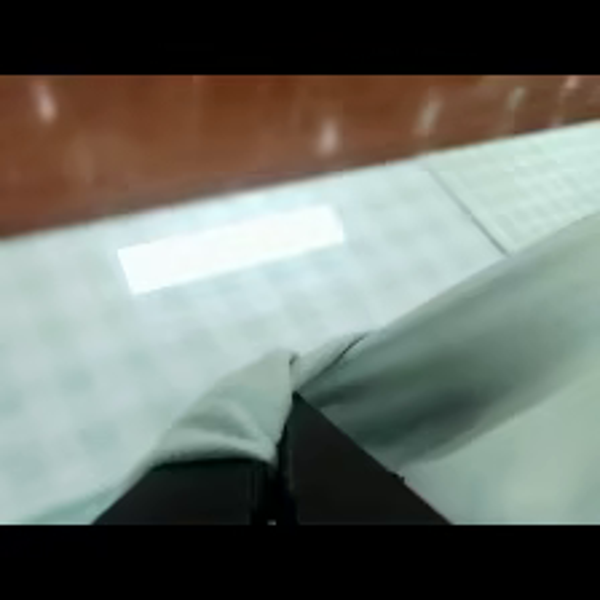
Comparing the point at (403, 108) with the point at (191, 223), the object at greater depth is the point at (403, 108).
Seen from the camera, the point at (81, 295) lies at a depth of 789 mm.
The depth at the point at (223, 320) is 824 mm.
Measured from the camera, the point at (204, 124) is 956 mm away.
The point at (239, 354) has a depth from the camera of 797 mm.
Seen from the camera, the point at (132, 336) lies at a depth of 776 mm.
The straight-line distance between the point at (239, 354) and the point at (204, 124) is 373 mm.
